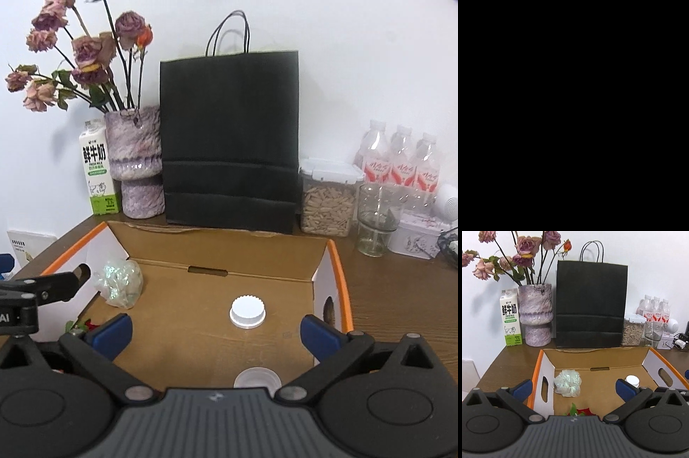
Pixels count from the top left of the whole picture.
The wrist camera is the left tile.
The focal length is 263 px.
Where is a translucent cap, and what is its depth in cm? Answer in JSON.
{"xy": [257, 379], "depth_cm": 21.4}
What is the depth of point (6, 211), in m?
0.90
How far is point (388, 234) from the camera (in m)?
0.38
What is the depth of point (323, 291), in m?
0.29
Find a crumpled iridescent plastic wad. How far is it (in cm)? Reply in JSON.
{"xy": [120, 284], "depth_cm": 30.2}
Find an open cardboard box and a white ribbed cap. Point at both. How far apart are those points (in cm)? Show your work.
Open cardboard box: at (234, 240), depth ≈ 34.4 cm
White ribbed cap: at (247, 312), depth ≈ 28.8 cm
Gap in the image plane ≈ 8.4 cm
Depth gap = 34.4 − 28.8 = 5.6 cm
Straight-line distance = √(gap in the image plane² + depth gap²) = √(8.4² + 5.6²) = 10.1 cm
